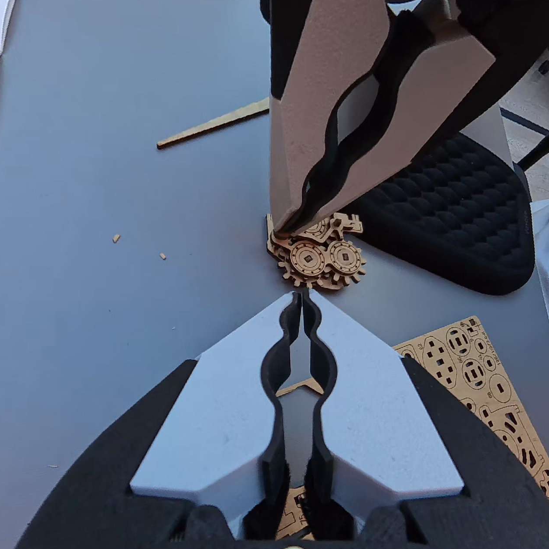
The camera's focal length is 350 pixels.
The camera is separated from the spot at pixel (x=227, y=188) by 208 millimeters.
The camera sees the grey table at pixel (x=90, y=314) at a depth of 155 millimeters.
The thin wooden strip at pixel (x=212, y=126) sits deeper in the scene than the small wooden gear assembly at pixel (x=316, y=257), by 30 millimeters.
